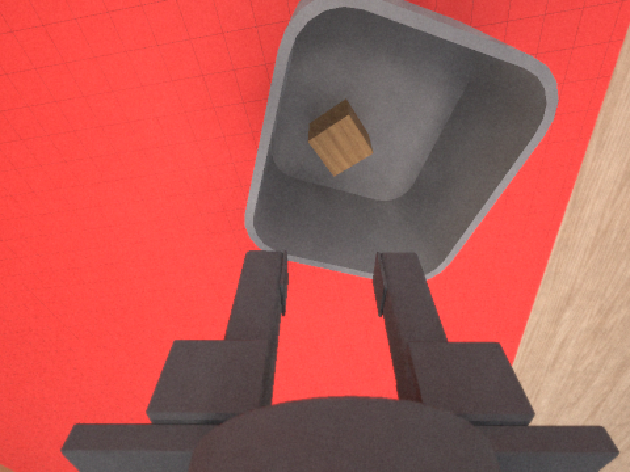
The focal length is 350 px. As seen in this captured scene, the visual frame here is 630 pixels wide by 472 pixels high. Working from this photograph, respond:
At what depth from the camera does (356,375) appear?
0.440 meters

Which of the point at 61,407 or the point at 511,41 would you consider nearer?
the point at 511,41

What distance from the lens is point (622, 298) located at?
52.00 inches

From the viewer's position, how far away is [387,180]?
25.9 centimetres

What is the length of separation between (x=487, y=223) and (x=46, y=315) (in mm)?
446

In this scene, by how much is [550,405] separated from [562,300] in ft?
2.998

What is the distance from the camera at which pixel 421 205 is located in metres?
0.238

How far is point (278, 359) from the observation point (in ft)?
1.378

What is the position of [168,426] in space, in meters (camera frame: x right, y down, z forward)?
(-0.031, 0.040, 0.074)

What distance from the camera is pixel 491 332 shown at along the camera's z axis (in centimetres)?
37.9

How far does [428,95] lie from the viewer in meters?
0.220

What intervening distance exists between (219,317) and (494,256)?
277 mm

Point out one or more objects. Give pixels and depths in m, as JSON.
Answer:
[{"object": "block", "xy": [339, 138], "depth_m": 0.209}, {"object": "bin", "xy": [414, 122], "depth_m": 0.231}]

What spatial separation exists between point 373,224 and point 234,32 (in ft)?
0.481

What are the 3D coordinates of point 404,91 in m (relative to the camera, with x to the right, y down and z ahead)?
(0.057, -0.092, 0.219)

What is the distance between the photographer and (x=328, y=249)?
0.208 metres

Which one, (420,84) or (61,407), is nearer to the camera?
(420,84)

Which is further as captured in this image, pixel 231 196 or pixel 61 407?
pixel 61 407
